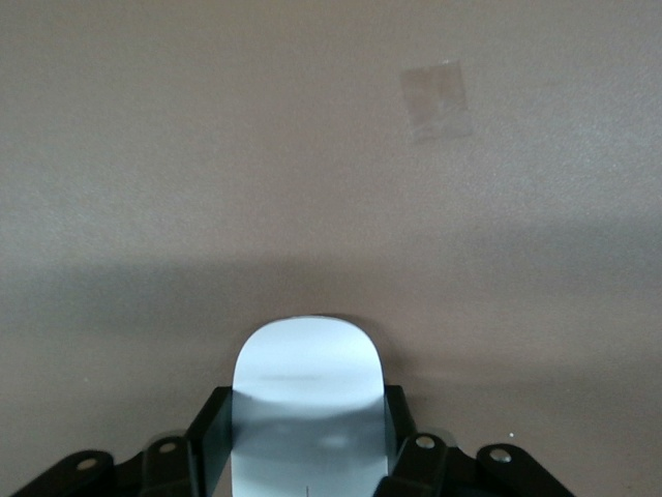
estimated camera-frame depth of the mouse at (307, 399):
14.8 centimeters
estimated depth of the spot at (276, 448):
14.6 centimeters
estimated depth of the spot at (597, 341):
15.5 centimeters
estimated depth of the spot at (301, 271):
16.1 centimeters
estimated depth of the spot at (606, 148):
15.2 centimeters
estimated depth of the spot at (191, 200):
16.2 centimeters
